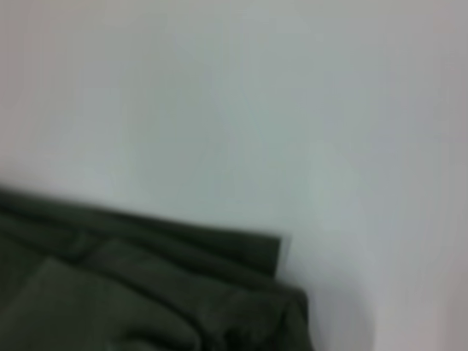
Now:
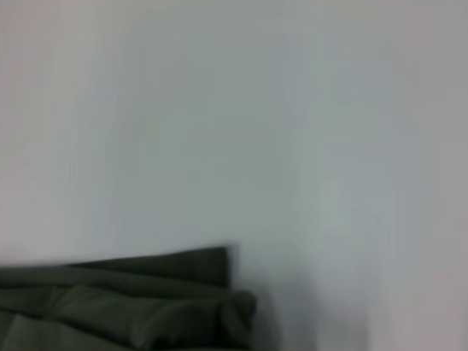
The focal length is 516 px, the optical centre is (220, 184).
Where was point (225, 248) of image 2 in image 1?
[277, 240]
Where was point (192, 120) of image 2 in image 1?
[264, 101]
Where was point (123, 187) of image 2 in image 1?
[172, 146]
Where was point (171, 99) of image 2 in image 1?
[244, 71]
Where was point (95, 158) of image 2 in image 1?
[143, 106]
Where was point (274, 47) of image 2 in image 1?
[368, 55]
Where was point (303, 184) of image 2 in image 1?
[369, 200]
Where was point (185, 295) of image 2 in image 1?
[237, 279]
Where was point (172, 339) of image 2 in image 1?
[244, 329]
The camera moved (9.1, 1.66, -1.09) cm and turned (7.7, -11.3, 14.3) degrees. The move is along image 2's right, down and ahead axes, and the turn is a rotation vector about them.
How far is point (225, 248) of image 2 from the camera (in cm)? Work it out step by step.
Match in image 1: (277, 240)
Lens distortion: small
Without the rotation = (277, 240) rotated by (-7.7, 11.3, -14.3) degrees = (408, 285)
Parallax in x = 408 - 225 = 183 px
Pixels from centre = 408 - 220 = 188 px
Depth = (focal length · move right - pixels from centre · move ahead) / parallax = (516 · 9.1 - 188 · (-1.09)) / 183 = (4695.6 - (-204.92)) / 183 = 4900.52 / 183 = 26.8 cm
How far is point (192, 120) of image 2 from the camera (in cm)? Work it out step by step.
Match in image 1: (264, 101)
Lens distortion: small
Without the rotation = (264, 101) rotated by (-7.7, 11.3, -14.3) degrees = (353, 148)
Parallax in x = 353 - 192 = 161 px
Pixels from centre = 353 - 220 = 133 px
Depth = (focal length · move right - pixels from centre · move ahead) / parallax = (516 · 9.1 - 133 · (-1.09)) / 161 = (4695.6 - (-144.97)) / 161 = 4840.57 / 161 = 30.1 cm
